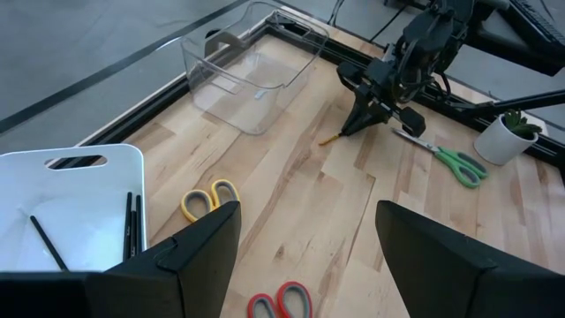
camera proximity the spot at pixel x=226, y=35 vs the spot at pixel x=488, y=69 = the spot at pixel x=226, y=35
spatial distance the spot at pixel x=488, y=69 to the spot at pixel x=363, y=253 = 214 cm
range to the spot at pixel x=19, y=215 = 31 cm
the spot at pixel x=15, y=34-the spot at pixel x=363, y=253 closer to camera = the spot at pixel x=363, y=253
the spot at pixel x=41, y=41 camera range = 177 cm
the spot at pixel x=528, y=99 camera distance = 56 cm
